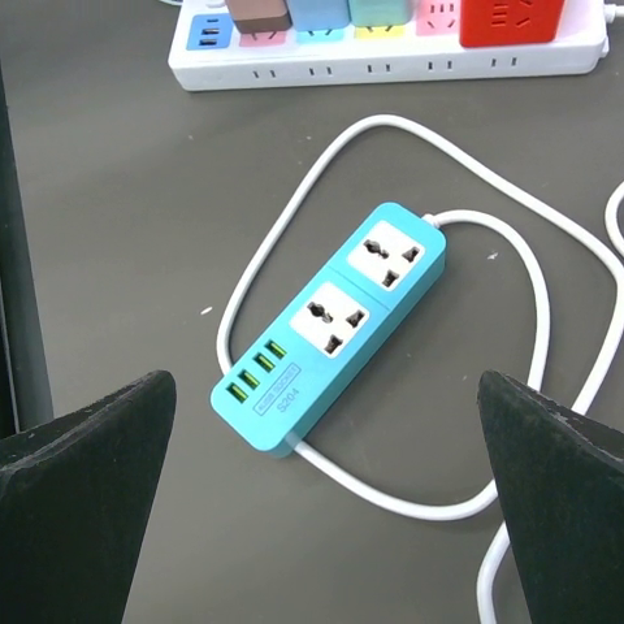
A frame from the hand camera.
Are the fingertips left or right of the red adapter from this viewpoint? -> left
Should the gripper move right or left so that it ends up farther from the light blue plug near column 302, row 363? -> right
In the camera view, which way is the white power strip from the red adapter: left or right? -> left
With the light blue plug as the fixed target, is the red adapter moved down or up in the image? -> down
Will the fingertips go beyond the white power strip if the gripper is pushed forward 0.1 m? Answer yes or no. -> no
